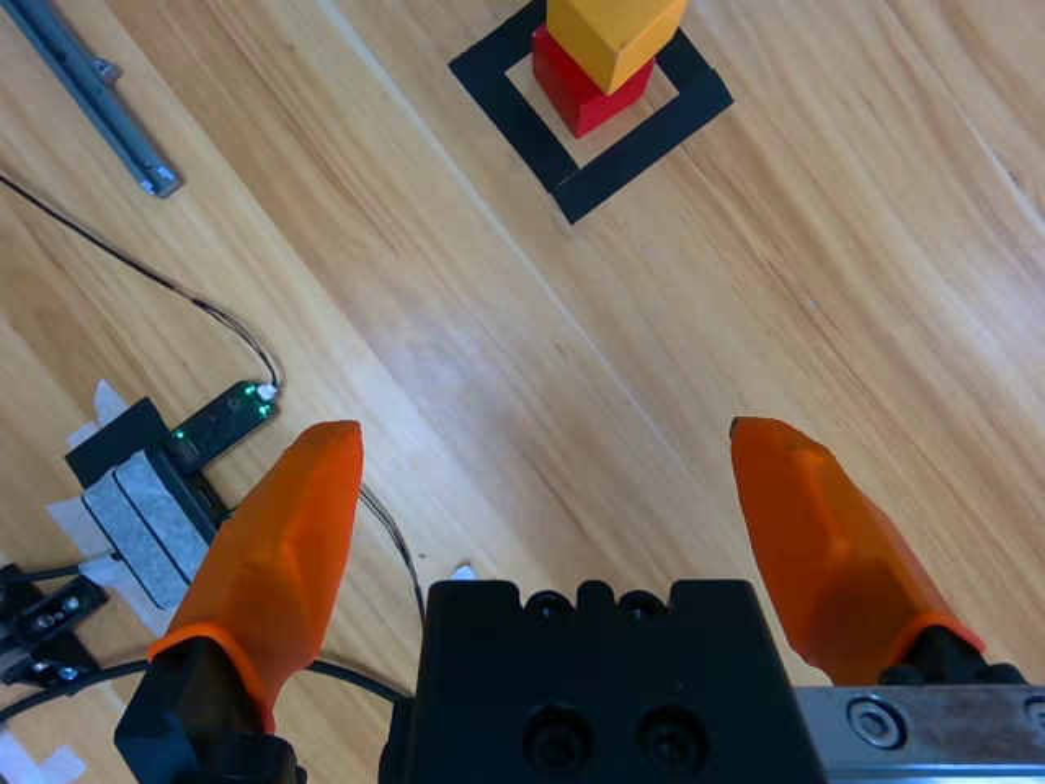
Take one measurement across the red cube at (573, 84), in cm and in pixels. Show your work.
Physical span ≈ 5.3 cm
Edges: (532, 72), (635, 102)
Span in pixels = √((635 - 532)² + (102 - 72)²) = 107 px
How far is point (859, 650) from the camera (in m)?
0.102
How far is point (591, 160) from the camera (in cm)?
32.2
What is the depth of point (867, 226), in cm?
32.2
